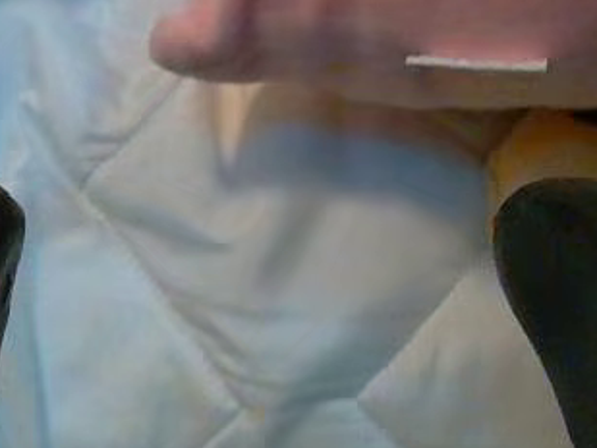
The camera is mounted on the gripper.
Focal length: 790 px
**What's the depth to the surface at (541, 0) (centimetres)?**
17.7 cm

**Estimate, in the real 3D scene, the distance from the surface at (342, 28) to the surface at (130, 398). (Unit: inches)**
5.2 in

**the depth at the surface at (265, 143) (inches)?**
10.3 in

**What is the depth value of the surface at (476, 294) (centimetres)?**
24.6 cm

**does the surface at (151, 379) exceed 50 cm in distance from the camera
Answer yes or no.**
no

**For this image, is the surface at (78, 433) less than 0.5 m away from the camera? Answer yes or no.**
yes

